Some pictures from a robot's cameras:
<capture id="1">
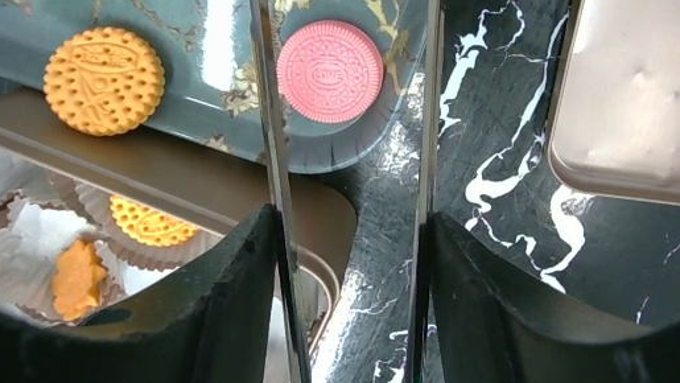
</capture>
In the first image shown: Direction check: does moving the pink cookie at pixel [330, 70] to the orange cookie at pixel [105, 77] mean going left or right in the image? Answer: Left
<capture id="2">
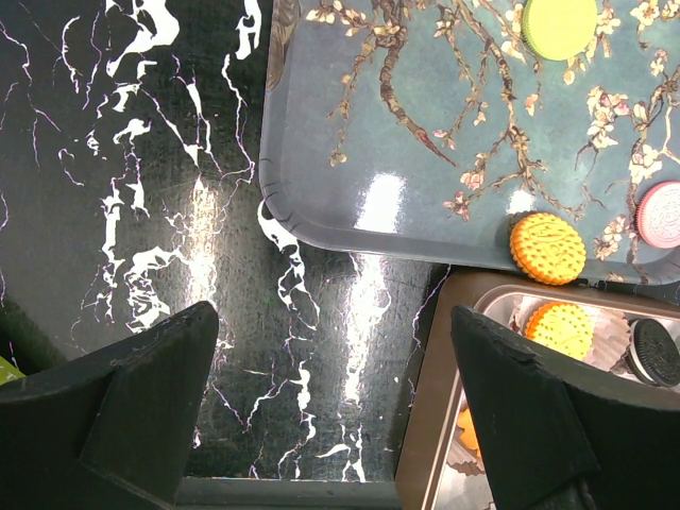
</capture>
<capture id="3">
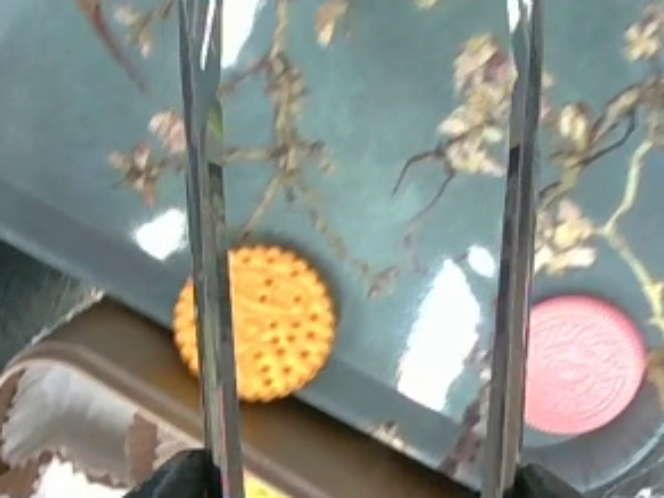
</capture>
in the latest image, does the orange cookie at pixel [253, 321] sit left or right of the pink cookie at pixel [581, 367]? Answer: Left
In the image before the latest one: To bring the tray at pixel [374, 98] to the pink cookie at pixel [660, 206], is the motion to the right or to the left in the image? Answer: Right
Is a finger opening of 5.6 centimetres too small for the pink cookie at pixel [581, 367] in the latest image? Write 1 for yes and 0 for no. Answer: 0
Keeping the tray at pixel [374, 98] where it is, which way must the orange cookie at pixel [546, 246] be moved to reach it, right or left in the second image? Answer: Left
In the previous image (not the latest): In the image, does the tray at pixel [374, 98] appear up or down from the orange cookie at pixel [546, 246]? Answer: Up
